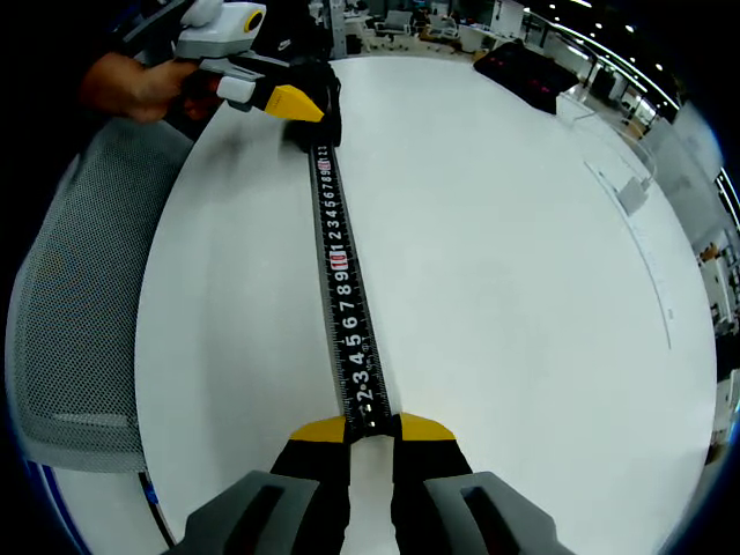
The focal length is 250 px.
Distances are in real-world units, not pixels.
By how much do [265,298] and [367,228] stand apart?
0.085m

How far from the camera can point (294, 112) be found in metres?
0.150

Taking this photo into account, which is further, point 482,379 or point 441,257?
point 441,257

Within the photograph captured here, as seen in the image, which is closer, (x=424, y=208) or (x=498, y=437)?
(x=498, y=437)

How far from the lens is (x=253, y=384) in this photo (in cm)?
13.2

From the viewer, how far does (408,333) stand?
14.3cm

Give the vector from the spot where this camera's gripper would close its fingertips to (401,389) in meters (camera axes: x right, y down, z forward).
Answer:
(0.012, -0.008, 0.006)

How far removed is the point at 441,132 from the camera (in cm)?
21.7

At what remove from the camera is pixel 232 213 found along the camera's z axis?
0.591 feet

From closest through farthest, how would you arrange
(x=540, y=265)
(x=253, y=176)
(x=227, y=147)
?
(x=540, y=265) < (x=253, y=176) < (x=227, y=147)

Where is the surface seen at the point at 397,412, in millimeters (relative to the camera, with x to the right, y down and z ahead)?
(14, 66, 127)

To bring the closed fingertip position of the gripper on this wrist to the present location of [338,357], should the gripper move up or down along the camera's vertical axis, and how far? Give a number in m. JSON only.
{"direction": "up", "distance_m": 0.031}

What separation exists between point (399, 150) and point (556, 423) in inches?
10.35

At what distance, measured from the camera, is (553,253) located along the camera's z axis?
16.4cm

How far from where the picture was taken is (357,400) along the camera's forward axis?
109 millimetres

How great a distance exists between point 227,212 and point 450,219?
0.188 meters

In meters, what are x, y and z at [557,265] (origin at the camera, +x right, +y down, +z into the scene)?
(0.154, -0.024, 0.160)

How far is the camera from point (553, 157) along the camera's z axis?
21.8 cm

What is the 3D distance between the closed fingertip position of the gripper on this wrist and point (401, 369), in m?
0.025

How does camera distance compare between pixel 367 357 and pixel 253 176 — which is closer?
pixel 367 357

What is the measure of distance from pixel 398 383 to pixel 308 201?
0.487 feet

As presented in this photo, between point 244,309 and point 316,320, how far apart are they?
5.2 cm

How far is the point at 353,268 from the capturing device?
0.443ft

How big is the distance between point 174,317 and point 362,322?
154 millimetres

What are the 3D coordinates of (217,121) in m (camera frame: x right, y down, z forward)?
(-0.249, -0.278, 0.261)

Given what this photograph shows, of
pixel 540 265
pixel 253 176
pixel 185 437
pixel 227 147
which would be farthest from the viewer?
pixel 227 147

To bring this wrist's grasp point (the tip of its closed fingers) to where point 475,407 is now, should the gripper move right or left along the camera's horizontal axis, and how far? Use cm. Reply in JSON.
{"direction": "right", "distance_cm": 5.8}
